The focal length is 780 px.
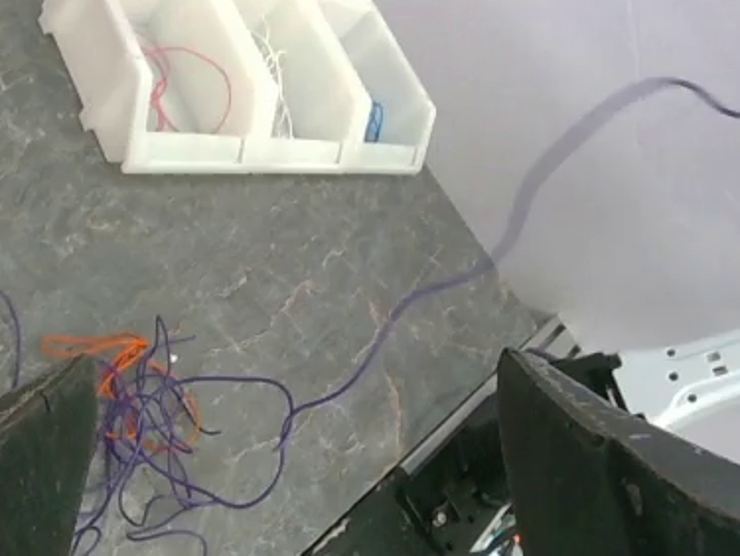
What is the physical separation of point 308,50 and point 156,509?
438mm

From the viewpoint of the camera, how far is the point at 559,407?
0.117 m

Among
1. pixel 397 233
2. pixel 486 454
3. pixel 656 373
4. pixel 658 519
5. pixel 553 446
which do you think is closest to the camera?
pixel 658 519

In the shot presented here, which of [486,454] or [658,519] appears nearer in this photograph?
[658,519]

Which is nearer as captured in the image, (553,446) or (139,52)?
(553,446)

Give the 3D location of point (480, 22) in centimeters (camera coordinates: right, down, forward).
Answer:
(12.0, -27.9, 85.6)

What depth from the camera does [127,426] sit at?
444mm

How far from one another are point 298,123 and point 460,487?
0.354 meters

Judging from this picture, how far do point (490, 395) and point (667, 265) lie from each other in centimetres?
25.1

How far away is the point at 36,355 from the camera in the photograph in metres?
0.426

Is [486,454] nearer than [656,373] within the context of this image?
No

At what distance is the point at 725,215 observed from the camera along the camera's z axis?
78.7cm

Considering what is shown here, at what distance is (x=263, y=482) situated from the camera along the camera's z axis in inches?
19.54

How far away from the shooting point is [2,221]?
0.454 m

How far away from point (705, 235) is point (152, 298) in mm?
564

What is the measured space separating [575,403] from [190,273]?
454 mm

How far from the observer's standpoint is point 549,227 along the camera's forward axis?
0.878 metres

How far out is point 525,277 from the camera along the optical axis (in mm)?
904

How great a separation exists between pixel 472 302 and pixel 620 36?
304 mm

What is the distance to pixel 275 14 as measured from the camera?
0.720 meters

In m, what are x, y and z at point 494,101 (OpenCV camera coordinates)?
(0.136, -0.196, 0.870)

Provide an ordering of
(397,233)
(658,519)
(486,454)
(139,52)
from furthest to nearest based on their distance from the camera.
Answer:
1. (397,233)
2. (486,454)
3. (139,52)
4. (658,519)

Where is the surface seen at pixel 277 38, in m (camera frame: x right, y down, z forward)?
(-0.088, -0.226, 0.722)
